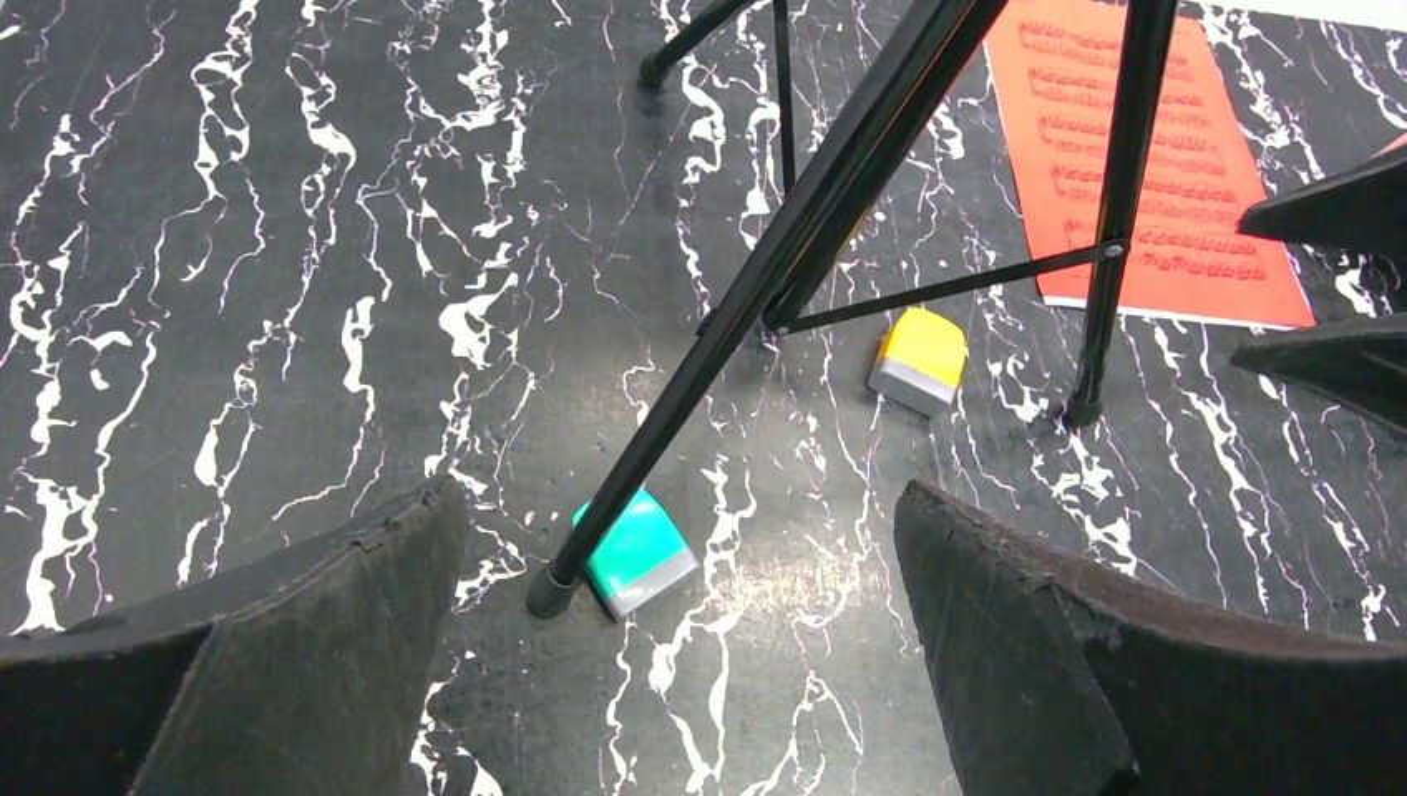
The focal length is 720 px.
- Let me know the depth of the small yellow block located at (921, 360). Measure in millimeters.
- 386 millimeters
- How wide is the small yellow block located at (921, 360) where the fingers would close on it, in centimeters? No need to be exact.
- 5 centimeters
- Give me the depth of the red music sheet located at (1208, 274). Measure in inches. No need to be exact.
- 19 inches
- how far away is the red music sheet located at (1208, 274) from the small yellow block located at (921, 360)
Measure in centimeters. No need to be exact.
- 26 centimeters
